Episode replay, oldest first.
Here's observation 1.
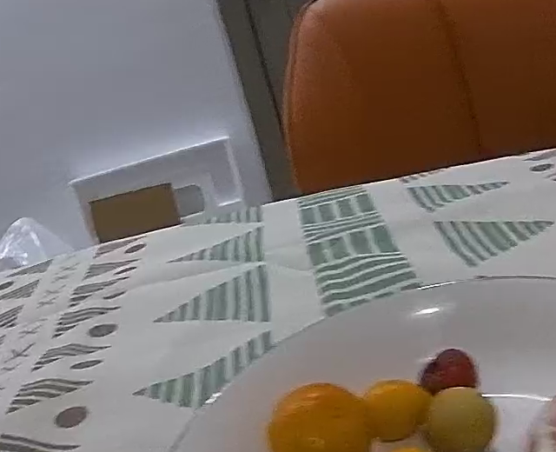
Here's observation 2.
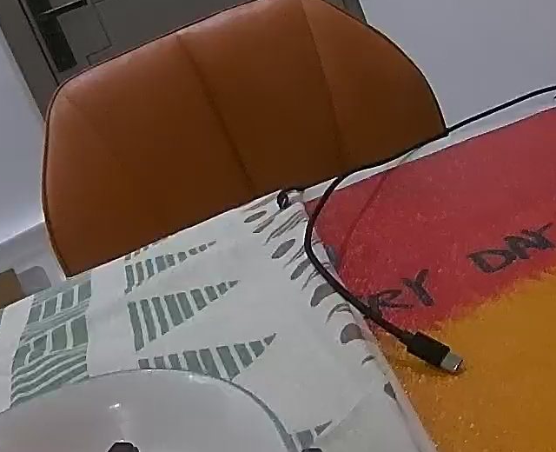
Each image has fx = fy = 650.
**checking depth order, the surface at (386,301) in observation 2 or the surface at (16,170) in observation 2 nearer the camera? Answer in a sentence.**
It's the surface at (386,301) in observation 2.

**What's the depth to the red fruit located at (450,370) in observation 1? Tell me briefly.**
Looks like 9.3 inches.

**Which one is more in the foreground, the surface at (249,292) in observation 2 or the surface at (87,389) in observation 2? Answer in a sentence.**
That would be the surface at (87,389) in observation 2.

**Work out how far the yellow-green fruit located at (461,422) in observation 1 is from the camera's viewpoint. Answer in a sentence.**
It's 8.3 inches away.

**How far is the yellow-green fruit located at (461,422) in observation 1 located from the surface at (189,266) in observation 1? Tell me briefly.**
Estimated: 10.8 inches.

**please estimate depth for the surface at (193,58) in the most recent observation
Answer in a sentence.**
It's roughly 30.9 inches from the lens.

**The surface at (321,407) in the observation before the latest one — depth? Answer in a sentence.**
It's about 8.5 inches away.

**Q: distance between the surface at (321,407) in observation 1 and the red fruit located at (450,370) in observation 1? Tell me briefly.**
Close to 2.2 inches.

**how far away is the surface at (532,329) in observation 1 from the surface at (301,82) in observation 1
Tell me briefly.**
roughly 19.8 inches

